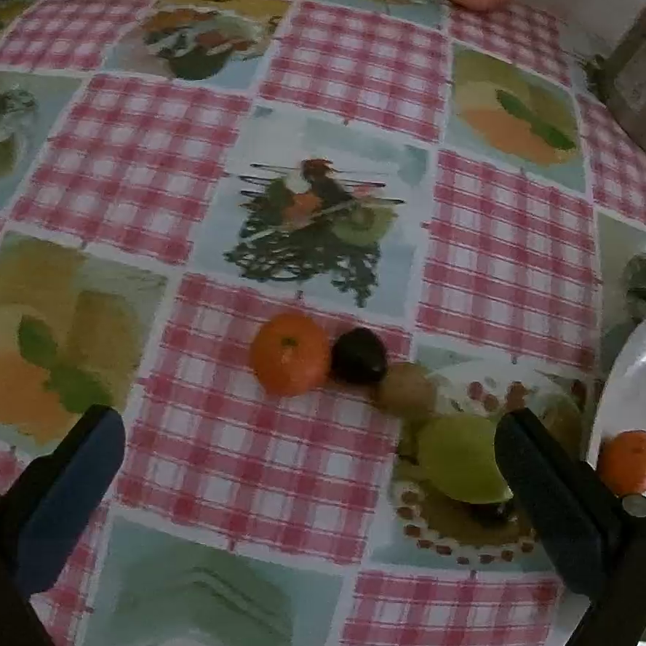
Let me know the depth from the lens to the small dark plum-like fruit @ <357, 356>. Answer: Estimated at 20.0 centimetres.
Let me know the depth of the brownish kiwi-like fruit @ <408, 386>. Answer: Estimated at 19.6 centimetres.
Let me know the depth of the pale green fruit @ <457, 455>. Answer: Estimated at 17.2 centimetres.
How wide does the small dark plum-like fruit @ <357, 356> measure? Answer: Around 2.6 centimetres across.
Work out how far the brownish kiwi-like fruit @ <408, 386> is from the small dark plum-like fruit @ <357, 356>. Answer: Best guess: 2.7 centimetres.
